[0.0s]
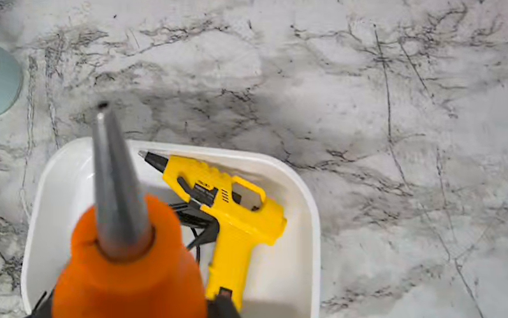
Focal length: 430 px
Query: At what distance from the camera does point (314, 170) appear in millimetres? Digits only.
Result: 427
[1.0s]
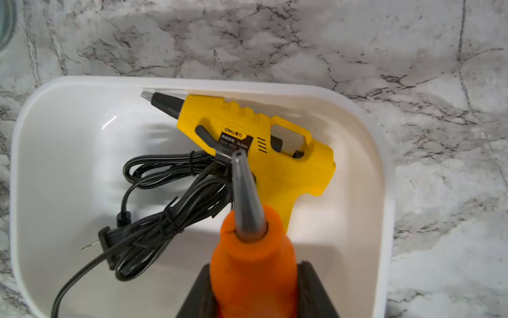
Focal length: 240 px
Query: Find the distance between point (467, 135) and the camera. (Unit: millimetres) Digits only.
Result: 173
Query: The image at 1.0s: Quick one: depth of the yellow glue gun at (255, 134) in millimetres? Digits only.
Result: 152
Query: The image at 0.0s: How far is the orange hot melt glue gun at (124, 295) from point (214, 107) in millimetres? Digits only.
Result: 378
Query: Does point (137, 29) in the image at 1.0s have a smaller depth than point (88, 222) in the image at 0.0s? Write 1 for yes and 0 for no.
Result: 0
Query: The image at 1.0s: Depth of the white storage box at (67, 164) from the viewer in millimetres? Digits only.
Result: 205
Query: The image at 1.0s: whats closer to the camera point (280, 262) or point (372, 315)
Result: point (280, 262)
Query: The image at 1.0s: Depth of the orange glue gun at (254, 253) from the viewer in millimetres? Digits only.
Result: 76
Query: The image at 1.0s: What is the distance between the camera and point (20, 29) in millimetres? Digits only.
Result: 236
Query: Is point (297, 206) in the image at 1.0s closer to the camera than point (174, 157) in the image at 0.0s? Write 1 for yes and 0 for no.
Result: 1
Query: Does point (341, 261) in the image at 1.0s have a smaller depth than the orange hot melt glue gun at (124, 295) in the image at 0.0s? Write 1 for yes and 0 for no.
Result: 0
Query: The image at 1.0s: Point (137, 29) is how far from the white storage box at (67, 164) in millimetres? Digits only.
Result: 124
